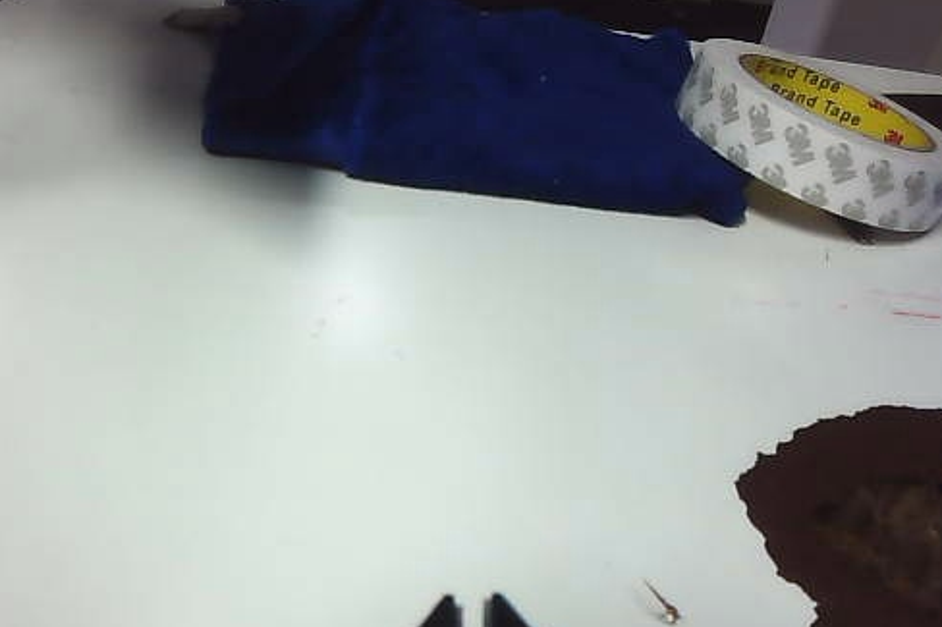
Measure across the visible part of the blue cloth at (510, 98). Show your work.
Physical size ≈ 19.6 cm
Edge pixels: (217, 57), (682, 123)
Size in the image = √((682 − 217)² + (123 − 57)²) = 470 px
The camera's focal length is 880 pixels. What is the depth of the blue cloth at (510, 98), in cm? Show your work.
Distance = focal length × physical size / size in the image = 880 × 19.6 / 470 = 36.7 cm
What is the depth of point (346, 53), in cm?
38.2
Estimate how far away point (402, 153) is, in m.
0.32
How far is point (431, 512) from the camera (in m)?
0.20
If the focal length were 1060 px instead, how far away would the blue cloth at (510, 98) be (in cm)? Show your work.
Distance = focal length × physical size / size in the image = 1060 × 19.6 / 470 = 44.2 cm
